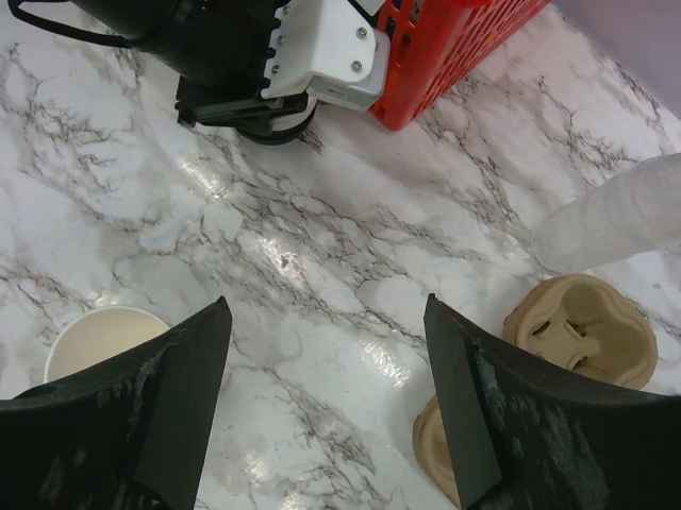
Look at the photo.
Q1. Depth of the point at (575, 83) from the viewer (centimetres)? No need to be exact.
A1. 46 cm

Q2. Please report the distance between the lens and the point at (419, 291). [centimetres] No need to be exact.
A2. 41 cm

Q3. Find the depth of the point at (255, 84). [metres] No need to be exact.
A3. 0.26 m

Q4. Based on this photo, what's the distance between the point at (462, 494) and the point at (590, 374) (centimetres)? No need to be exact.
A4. 31 cm

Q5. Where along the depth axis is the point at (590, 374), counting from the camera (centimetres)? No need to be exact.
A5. 36 cm

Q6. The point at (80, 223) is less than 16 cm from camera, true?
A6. no

